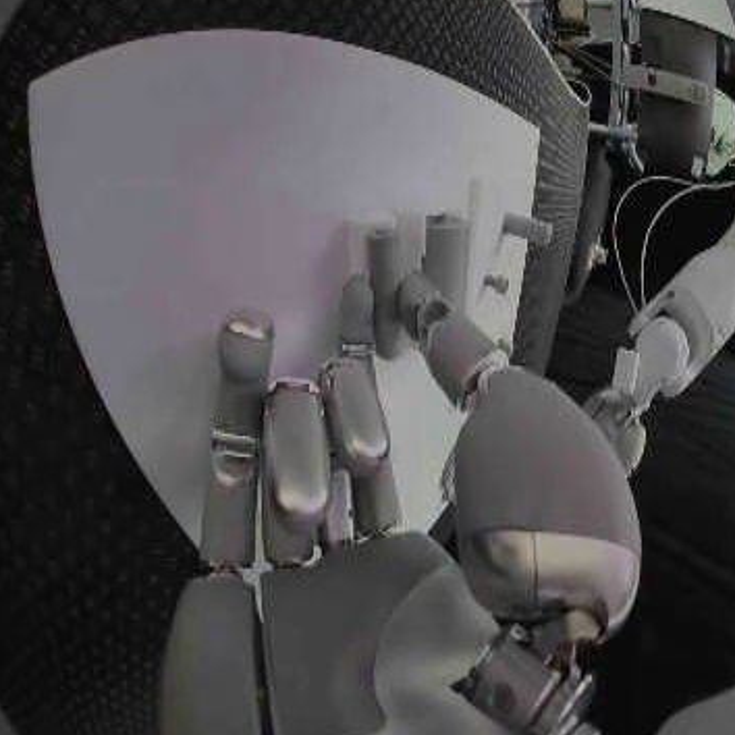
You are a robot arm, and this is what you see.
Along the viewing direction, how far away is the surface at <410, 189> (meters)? 0.14 m
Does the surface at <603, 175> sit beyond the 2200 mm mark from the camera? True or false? false
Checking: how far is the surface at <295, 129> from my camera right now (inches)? 4 in
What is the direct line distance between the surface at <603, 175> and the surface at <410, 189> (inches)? 60 in
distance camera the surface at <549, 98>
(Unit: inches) 9 in
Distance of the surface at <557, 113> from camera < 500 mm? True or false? true
